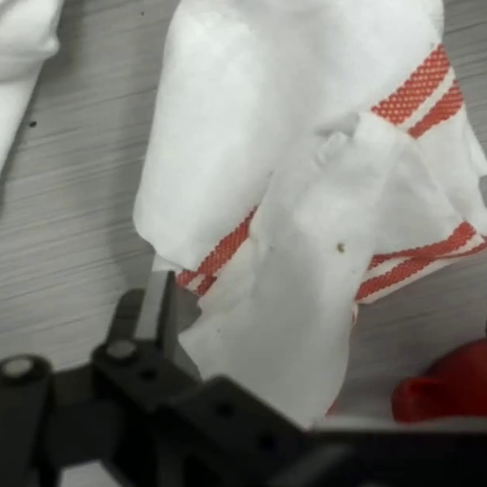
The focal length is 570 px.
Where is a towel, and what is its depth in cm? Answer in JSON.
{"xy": [311, 200], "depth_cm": 16.6}
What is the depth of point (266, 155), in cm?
18.0
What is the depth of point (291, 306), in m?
0.178
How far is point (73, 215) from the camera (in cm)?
23.4
